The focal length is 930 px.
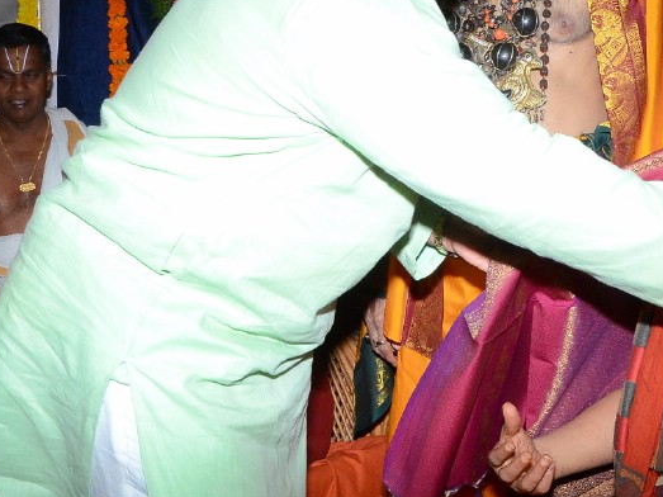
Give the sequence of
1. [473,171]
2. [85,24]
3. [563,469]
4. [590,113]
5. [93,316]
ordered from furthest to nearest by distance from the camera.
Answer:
[85,24] → [590,113] → [563,469] → [93,316] → [473,171]

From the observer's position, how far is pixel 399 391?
284 centimetres

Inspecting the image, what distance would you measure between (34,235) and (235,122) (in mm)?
520

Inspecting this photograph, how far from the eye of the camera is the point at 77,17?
224 inches

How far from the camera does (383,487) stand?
9.66 ft

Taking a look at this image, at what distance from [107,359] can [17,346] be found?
284 millimetres

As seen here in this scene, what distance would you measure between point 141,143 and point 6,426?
672mm

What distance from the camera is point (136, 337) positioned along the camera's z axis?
1709 millimetres

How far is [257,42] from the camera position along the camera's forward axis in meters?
1.56

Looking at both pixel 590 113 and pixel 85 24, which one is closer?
pixel 590 113

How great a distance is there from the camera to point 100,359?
1.73 m

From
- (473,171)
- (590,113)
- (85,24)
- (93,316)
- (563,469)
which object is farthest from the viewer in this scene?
(85,24)

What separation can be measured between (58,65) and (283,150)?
14.8 ft

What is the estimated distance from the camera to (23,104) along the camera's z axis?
480cm

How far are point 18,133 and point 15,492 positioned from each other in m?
3.19

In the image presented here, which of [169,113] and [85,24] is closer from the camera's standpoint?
[169,113]

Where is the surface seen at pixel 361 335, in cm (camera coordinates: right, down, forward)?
(11, 29, 326)

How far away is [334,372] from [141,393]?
1.58 metres

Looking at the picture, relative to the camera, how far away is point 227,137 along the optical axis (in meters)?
1.63

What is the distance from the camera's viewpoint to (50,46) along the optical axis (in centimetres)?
563

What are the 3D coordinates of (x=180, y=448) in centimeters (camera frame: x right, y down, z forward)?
(-26, 35, 173)

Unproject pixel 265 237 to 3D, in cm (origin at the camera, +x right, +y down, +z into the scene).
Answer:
(-11, -2, 166)

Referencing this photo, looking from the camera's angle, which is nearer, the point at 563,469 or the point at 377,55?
the point at 377,55
